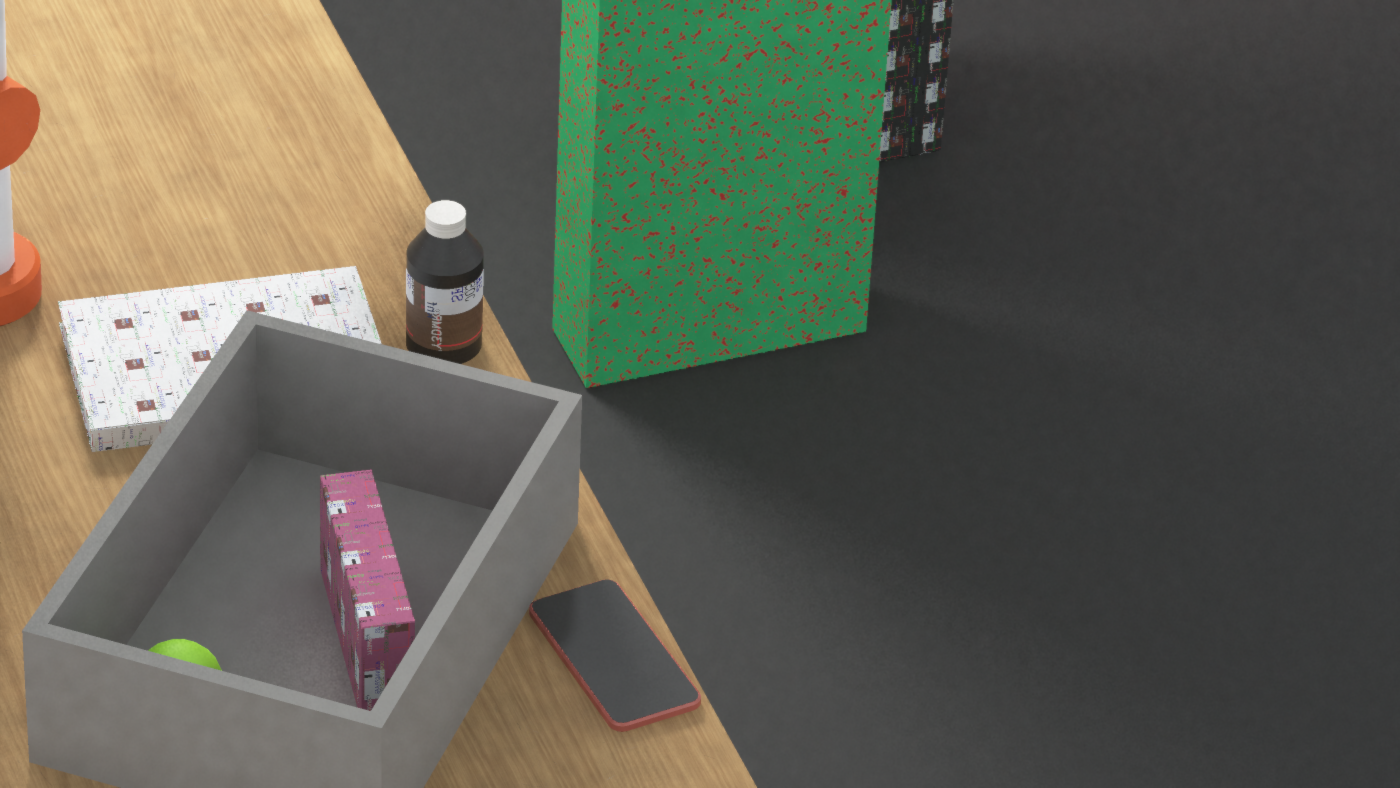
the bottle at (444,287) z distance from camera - 3.88 metres
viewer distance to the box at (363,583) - 3.59 metres
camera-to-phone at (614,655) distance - 3.67 metres
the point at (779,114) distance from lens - 4.98 metres
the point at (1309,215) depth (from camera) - 5.38 metres
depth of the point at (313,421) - 3.80 metres
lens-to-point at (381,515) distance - 3.64 metres
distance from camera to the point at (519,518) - 3.63 metres
